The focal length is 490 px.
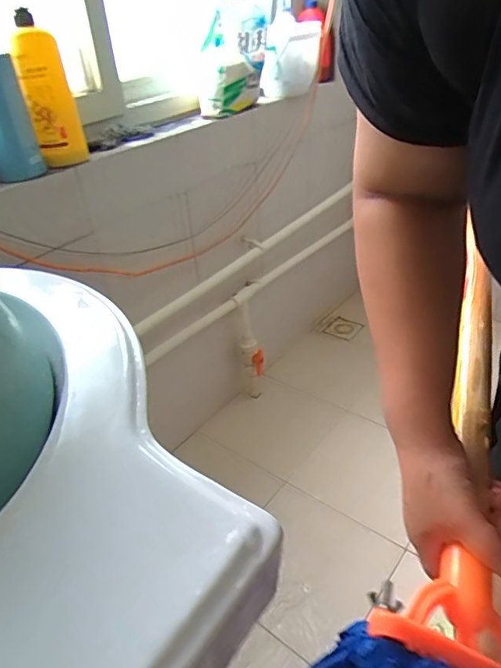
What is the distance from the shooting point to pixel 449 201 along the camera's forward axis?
1.272 feet

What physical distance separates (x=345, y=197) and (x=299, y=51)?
47.2 cm

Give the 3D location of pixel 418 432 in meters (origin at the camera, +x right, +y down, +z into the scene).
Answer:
(0.120, 0.071, 0.361)

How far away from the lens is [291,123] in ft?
4.12

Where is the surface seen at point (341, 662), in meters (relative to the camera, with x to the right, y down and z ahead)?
(0.055, 0.199, 0.303)

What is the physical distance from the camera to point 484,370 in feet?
1.49

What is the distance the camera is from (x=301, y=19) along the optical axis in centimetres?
134.9

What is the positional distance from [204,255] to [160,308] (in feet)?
0.59

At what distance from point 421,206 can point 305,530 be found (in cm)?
93.2

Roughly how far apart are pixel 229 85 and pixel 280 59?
223mm

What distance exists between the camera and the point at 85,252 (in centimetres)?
91.5

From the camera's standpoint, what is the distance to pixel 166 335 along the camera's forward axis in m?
1.11

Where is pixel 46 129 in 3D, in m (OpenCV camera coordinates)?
(-0.343, -0.343, 0.815)

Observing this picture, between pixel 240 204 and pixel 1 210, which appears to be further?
pixel 240 204

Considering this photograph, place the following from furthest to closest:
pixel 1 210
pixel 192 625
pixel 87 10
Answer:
pixel 87 10 > pixel 1 210 > pixel 192 625

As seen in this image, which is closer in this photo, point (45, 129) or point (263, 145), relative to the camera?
point (45, 129)

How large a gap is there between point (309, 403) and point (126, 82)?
96.6 centimetres

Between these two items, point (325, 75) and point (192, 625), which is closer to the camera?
point (192, 625)

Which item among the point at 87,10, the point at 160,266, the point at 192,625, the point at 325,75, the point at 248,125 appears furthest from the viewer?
the point at 325,75

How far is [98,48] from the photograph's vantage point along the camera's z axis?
917mm

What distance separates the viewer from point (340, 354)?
1597 millimetres

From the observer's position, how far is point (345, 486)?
1.20 meters

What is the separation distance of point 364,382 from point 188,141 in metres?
0.86
